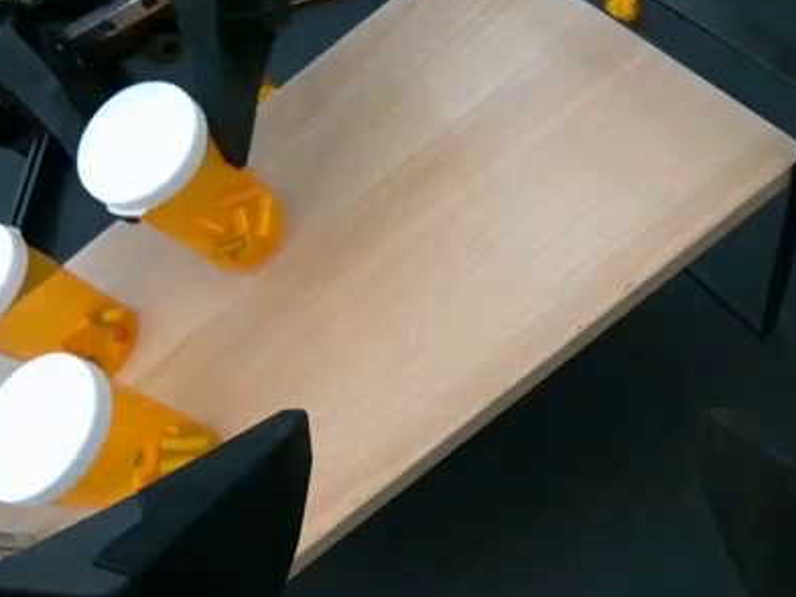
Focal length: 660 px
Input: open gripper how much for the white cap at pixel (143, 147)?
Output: 4.4 cm
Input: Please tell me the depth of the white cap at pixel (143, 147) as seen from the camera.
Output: 20.6 cm
